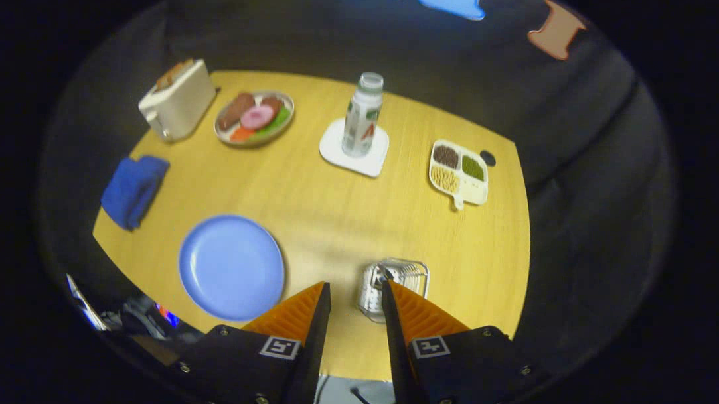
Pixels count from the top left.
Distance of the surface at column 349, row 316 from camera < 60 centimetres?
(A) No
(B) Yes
B
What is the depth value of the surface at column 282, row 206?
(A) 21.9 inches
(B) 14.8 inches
B
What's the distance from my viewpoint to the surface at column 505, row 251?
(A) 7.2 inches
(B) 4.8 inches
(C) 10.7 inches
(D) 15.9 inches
D
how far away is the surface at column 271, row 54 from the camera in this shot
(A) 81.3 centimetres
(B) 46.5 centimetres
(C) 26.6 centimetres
B
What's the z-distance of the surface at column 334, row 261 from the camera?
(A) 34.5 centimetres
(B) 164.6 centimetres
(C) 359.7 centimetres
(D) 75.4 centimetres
A
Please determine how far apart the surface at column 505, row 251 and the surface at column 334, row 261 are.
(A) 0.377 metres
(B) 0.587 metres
A
